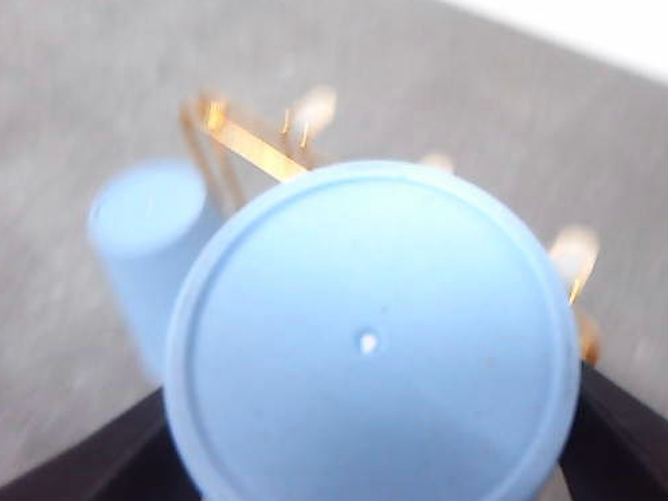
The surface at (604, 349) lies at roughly 389 mm from the camera.
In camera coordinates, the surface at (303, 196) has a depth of 102 mm.
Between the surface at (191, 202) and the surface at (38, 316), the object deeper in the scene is the surface at (38, 316).
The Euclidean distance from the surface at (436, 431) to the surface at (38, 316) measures 430 mm.
